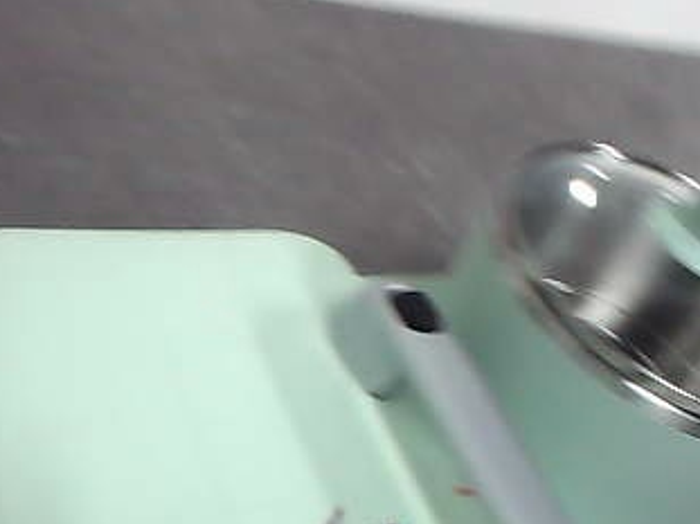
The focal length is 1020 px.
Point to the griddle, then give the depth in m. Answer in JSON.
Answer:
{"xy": [131, 453], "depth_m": 0.306}

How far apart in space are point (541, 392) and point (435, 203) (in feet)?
1.010

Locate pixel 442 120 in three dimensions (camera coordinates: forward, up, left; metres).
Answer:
(0.734, 0.101, -0.066)

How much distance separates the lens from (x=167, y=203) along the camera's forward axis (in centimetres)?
54.7

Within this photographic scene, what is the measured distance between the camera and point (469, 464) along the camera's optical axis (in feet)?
1.002

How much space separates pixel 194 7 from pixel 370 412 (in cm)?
44.9

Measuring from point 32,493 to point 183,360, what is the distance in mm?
73

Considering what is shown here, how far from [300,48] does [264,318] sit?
40.3cm

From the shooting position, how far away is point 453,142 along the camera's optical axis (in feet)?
2.358

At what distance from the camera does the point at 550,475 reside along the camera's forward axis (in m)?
0.367

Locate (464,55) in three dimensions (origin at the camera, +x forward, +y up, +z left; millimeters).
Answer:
(834, 167, -93)

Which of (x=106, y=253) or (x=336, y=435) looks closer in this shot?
(x=336, y=435)

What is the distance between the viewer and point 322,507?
314 mm

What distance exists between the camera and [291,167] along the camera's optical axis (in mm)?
618

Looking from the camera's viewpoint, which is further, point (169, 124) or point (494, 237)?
point (169, 124)

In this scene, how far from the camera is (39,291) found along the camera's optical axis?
34.3cm

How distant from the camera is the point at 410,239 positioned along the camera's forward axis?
2.000 feet
